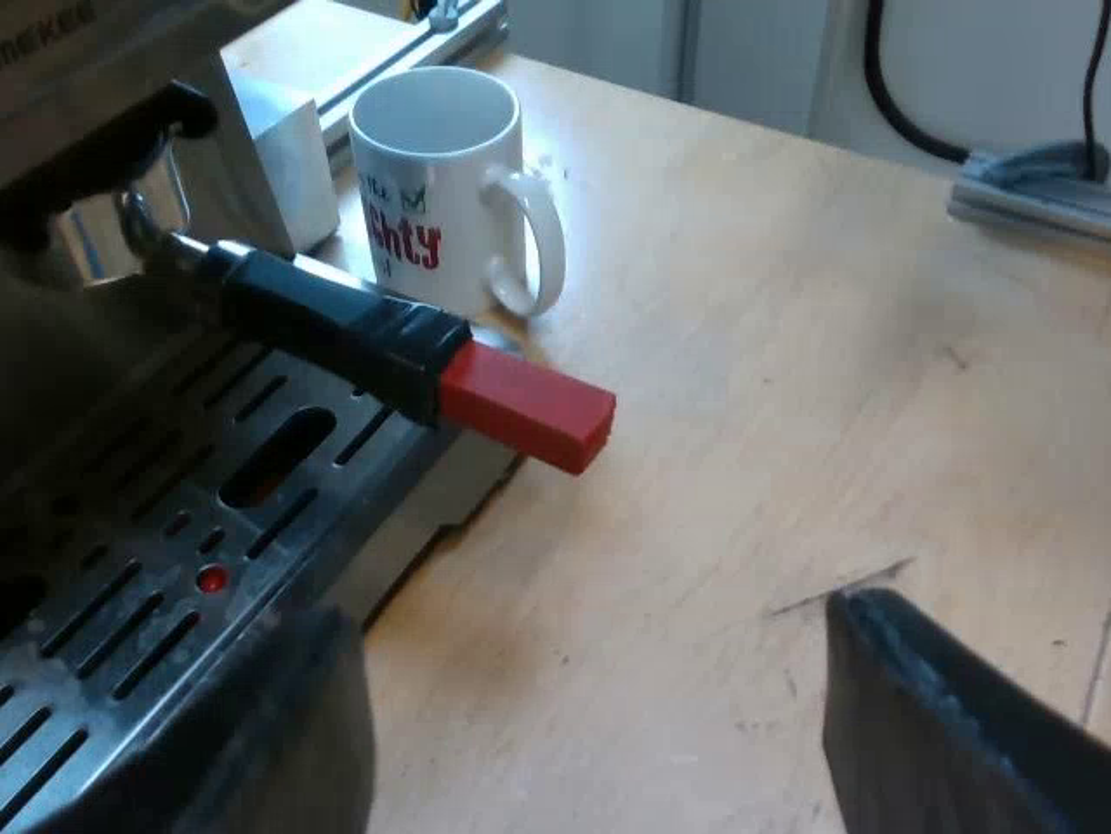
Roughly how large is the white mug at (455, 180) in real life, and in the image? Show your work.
Actual size: about 12.1 cm
Endpoints: (434, 67), (479, 311)
Size in the image = sqrt((479 - 434)^2 + (311 - 67)^2) = 248 px
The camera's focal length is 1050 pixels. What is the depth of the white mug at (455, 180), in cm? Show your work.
Depth = focal length * actual size / size in the image = 1050 * 12.1 / 248 = 51.2 cm
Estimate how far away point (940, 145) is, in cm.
136.8
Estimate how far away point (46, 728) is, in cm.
32.0
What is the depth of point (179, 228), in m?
0.322
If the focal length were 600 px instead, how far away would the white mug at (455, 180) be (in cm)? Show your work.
Depth = focal length * actual size / size in the image = 600 * 12.1 / 248 = 29.3 cm
